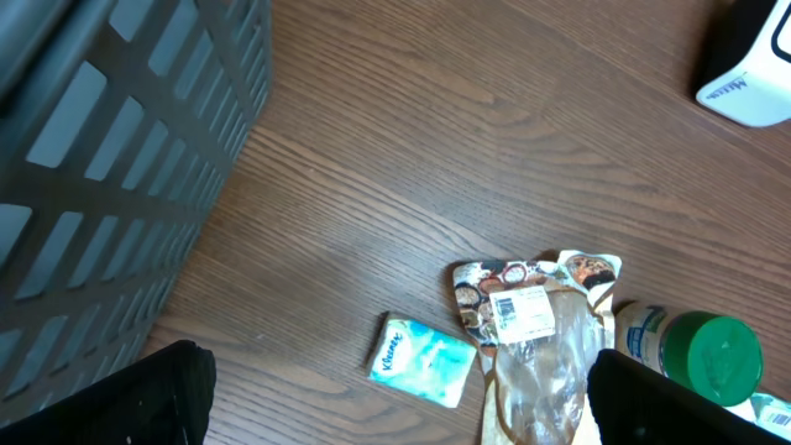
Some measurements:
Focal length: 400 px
If a sideways scanning beam hits the green-lidded jar after the glossy teal tissue pack, is it travelling toward the right or left?
right
Suppose a hand presses on the camera-view right side of the green-lidded jar and shoves it sideways; will the green-lidded jar go toward the gripper or away from the gripper?
toward the gripper
